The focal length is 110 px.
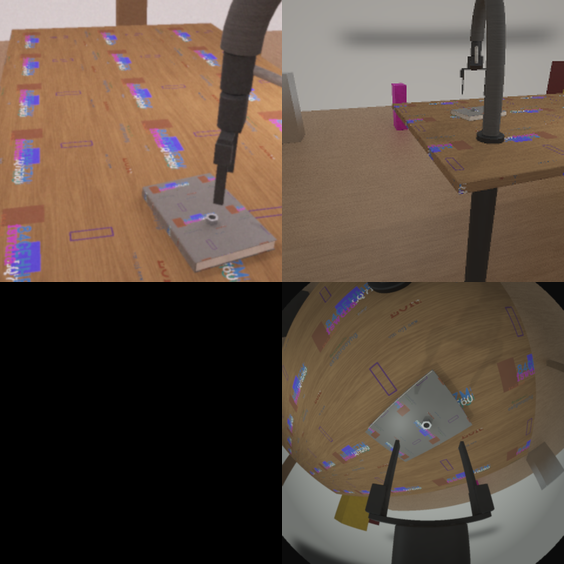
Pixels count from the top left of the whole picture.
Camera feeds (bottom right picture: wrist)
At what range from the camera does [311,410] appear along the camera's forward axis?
24.7 centimetres

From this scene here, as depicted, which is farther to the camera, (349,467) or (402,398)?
(349,467)

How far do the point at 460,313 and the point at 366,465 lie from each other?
54.3 cm

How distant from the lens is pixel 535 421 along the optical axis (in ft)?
3.976

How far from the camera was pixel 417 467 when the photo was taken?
37.1cm

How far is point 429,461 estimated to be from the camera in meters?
0.348

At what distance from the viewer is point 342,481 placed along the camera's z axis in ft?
1.809

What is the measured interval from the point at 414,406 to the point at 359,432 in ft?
0.625

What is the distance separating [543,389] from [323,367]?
7.093 ft

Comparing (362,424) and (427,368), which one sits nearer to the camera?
(427,368)

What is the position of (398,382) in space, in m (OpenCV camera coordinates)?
(-0.048, -0.081, 0.210)

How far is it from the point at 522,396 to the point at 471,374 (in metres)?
0.169

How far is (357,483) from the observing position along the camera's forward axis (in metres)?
0.520

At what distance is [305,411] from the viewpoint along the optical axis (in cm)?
24.9

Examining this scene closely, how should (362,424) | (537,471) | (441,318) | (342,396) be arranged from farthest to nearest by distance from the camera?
(537,471)
(362,424)
(342,396)
(441,318)

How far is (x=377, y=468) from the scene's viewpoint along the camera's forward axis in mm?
391

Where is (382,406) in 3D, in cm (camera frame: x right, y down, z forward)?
(-9.2, -3.7, 24.1)
